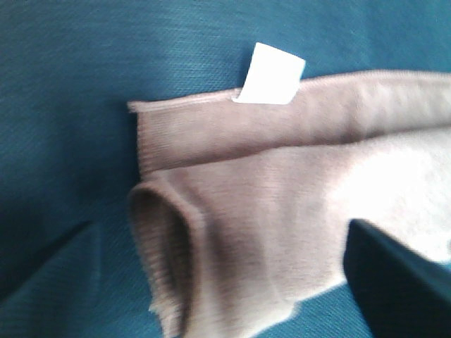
lateral move to align with the small white tag @ 269,74 = Right by 1 inch
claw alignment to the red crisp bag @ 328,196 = No red crisp bag in this image
